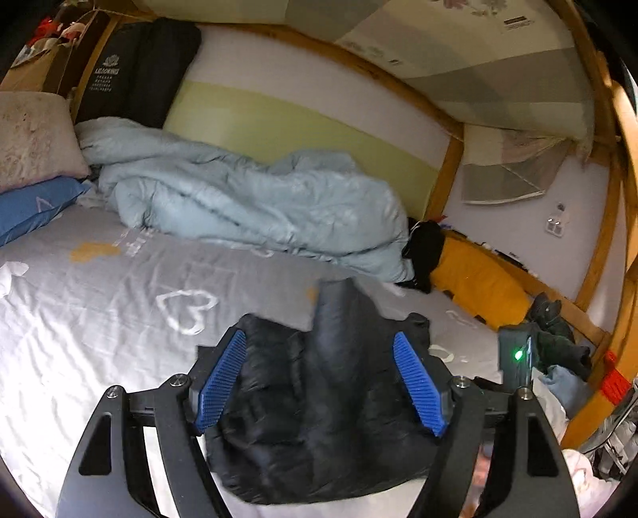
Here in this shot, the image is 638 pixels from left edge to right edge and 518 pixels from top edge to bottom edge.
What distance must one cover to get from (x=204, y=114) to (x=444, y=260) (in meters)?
1.209

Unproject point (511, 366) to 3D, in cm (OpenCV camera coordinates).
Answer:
(16.2, 8.4, 14.4)

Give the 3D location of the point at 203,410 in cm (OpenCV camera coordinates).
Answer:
(-3.7, 4.6, 6.3)

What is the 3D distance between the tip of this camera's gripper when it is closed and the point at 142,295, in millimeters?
381

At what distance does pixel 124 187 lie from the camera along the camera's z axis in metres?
0.501

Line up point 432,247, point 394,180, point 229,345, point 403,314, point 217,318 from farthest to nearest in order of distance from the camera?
point 394,180 > point 432,247 > point 403,314 > point 217,318 > point 229,345

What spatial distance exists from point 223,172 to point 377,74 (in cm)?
85.8

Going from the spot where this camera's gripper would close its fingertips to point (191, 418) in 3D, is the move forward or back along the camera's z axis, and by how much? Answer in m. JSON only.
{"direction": "back", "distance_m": 0.072}

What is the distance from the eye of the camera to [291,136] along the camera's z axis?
37.52 inches

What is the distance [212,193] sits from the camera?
60.7cm

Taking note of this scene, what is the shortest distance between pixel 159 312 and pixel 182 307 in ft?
0.158

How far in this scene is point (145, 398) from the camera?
6.4 centimetres

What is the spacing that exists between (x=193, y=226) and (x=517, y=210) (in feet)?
4.326

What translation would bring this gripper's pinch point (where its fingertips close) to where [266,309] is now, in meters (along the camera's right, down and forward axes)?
(-0.100, 0.051, 0.339)

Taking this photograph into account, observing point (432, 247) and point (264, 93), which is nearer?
point (264, 93)

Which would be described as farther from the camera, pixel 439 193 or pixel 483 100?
pixel 439 193

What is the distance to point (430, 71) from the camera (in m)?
0.641

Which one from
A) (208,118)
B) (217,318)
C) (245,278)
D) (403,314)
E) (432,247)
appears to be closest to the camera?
(217,318)

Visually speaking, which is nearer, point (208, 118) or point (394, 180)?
point (208, 118)

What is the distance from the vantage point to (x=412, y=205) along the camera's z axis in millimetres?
1288

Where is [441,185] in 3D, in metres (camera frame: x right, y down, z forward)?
(0.727, -0.472, 1.262)

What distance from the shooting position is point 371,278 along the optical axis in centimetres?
81.0

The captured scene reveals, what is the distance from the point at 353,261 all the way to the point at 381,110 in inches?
31.49

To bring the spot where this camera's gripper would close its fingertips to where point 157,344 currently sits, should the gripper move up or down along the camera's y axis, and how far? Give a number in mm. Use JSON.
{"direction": "down", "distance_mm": 76}

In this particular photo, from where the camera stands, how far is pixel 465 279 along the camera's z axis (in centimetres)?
86.3

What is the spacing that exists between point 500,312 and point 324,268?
65.6 centimetres

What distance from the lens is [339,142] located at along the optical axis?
102.5 cm
